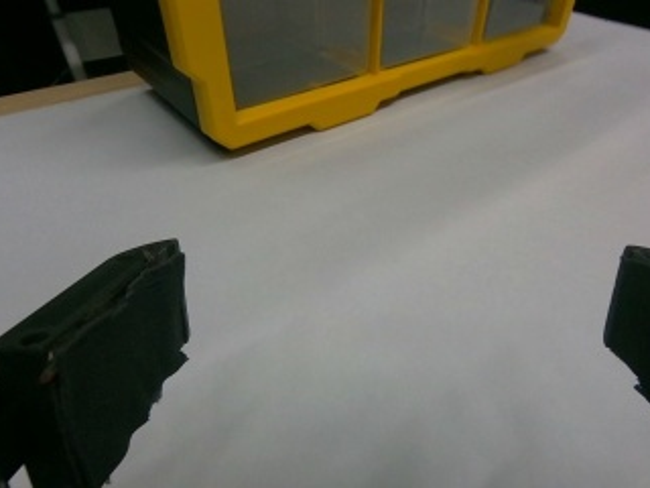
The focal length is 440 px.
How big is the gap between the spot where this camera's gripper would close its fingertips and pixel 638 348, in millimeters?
55

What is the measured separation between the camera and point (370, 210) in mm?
243

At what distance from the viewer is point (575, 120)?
0.33 m

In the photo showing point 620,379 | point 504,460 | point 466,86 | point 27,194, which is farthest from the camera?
point 466,86

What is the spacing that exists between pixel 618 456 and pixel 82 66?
5.796ft

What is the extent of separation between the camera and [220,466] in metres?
0.14

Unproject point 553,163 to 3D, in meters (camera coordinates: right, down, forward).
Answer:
(0.151, -0.053, 0.281)

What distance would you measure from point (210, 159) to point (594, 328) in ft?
0.76

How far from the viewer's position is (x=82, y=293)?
72mm

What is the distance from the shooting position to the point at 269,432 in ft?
0.49

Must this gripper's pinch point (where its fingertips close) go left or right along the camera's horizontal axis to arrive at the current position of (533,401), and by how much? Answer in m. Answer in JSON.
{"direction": "right", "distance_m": 0.059}

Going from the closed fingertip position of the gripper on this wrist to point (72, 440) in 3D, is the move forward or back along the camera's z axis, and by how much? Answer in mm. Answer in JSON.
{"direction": "back", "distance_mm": 50}

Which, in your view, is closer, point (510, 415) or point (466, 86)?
point (510, 415)

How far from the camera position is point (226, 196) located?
0.26 m

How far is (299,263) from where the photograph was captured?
0.696ft

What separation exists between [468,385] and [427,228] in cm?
9.3

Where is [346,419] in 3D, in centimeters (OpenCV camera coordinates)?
(0.8, 6.1, 15.3)

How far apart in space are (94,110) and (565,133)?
0.35 metres

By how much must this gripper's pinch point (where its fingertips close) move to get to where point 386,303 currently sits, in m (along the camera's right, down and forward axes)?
(0.010, 0.019, 0.080)

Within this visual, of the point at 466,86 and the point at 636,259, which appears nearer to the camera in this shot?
the point at 636,259

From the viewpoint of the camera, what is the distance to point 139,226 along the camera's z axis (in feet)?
0.77

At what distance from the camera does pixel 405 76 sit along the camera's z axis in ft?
1.11

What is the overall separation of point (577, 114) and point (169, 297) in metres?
0.36

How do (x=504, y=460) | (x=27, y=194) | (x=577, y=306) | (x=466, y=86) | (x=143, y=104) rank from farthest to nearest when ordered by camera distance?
(x=466, y=86) > (x=143, y=104) > (x=27, y=194) > (x=577, y=306) > (x=504, y=460)

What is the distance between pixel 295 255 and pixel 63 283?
4.08 inches

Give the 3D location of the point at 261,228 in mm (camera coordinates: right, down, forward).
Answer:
(-33, -8, 233)
